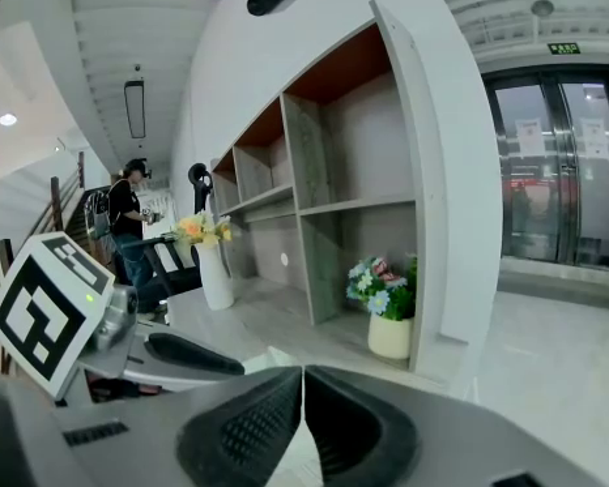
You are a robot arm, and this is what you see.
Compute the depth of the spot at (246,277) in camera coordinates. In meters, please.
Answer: 0.961 metres
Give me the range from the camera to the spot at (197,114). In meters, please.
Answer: 1.376 metres
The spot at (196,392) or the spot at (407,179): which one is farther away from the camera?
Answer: the spot at (407,179)
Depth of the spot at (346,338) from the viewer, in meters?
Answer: 0.376 metres
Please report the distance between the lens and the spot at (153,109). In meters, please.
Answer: 2.019 metres
